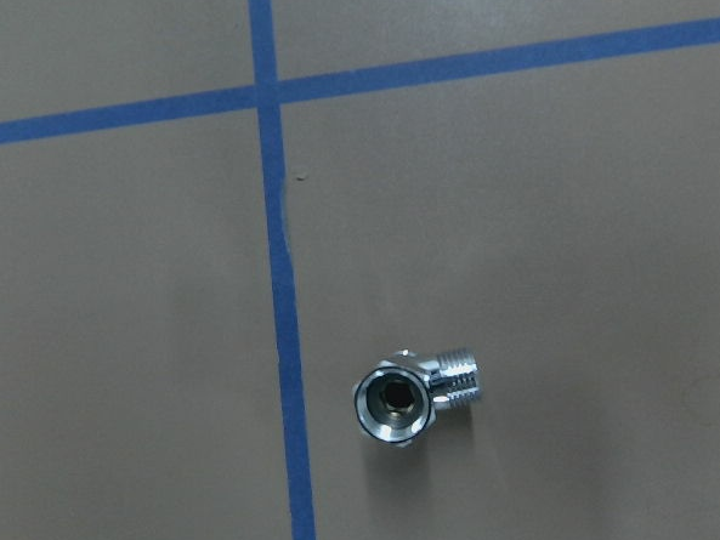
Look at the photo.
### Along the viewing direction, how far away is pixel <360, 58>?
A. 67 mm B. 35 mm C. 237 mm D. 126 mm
C

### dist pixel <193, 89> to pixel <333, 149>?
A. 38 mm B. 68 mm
B

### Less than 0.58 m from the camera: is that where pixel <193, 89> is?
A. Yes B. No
A

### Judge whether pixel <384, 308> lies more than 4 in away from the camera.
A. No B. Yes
B

